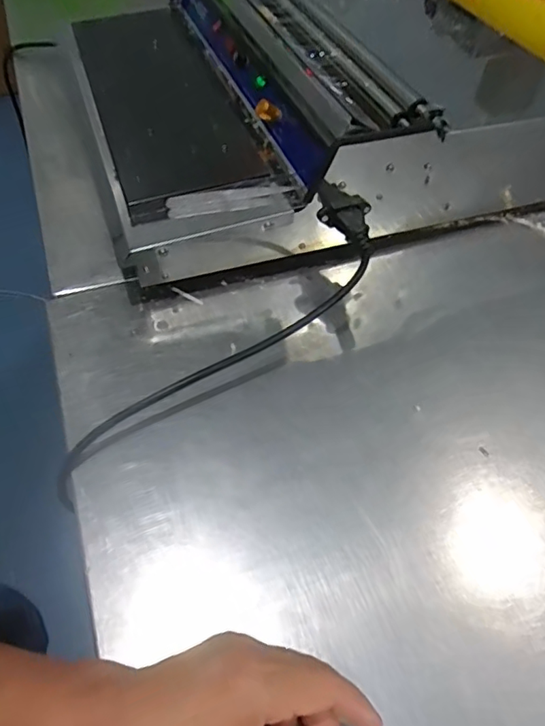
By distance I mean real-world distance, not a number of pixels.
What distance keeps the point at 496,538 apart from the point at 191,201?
0.338 m

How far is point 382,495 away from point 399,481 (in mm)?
17

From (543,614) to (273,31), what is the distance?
0.548m

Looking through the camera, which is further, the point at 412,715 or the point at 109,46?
the point at 109,46

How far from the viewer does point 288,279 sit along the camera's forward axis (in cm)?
48.5

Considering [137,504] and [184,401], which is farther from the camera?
[184,401]

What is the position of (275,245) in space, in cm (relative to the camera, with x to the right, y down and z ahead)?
(0.1, -10.5, 46.5)

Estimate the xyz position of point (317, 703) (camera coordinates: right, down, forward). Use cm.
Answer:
(2.0, 15.9, 25.6)

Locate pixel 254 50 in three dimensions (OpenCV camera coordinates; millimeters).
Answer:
(-20, -328, 540)

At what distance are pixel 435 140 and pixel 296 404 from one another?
0.247m

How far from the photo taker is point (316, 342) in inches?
17.19

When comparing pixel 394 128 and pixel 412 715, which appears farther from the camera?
pixel 394 128

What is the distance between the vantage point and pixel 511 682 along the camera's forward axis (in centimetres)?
31.5

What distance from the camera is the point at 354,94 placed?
451 mm

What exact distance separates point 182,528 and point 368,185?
313 millimetres

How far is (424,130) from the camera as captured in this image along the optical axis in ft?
1.401

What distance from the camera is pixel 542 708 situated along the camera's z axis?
307mm

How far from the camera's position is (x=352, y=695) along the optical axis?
0.879 feet

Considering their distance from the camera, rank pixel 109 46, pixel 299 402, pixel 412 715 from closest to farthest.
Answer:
pixel 412 715
pixel 299 402
pixel 109 46

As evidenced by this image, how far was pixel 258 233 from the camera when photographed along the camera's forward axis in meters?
0.444

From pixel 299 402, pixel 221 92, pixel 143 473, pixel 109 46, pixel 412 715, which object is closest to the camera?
pixel 412 715

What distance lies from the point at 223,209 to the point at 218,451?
0.210 metres

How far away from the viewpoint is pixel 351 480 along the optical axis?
14.80 inches
